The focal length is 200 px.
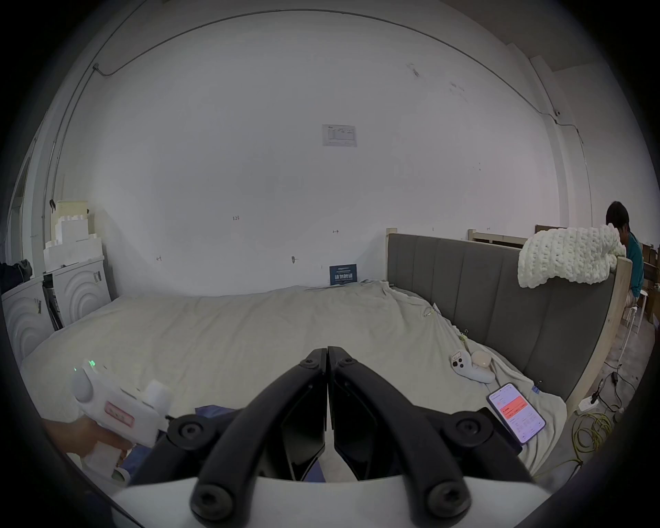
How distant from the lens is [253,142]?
3.298 feet

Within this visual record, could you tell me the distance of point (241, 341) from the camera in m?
0.590

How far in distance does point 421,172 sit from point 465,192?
480 millimetres

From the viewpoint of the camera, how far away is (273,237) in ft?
3.746

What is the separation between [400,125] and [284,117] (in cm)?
81.8

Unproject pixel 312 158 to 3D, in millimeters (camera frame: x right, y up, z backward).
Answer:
(-111, 654, -1093)

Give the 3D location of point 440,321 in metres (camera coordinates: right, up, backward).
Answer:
(0.378, -0.197, -0.585)

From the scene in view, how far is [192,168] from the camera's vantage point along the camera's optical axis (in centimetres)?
95.8

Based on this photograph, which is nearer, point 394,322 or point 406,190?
point 394,322

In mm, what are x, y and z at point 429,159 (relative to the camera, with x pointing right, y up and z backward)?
(740, 786, -1211)

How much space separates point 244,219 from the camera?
1091 mm

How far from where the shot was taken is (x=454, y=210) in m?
1.320

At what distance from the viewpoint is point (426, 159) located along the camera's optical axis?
1.207m

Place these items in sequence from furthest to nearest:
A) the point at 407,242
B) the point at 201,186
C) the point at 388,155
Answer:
the point at 388,155 > the point at 201,186 > the point at 407,242

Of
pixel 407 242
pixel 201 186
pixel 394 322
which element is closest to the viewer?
pixel 394 322

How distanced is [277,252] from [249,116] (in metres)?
0.931

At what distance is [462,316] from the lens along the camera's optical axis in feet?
1.746

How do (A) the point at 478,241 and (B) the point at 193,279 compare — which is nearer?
(B) the point at 193,279

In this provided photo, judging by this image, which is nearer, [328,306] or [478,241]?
[328,306]

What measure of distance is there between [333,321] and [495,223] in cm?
183.7

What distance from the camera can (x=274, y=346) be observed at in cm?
56.9

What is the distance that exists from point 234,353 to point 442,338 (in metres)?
0.645

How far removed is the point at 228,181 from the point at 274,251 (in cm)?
53.6
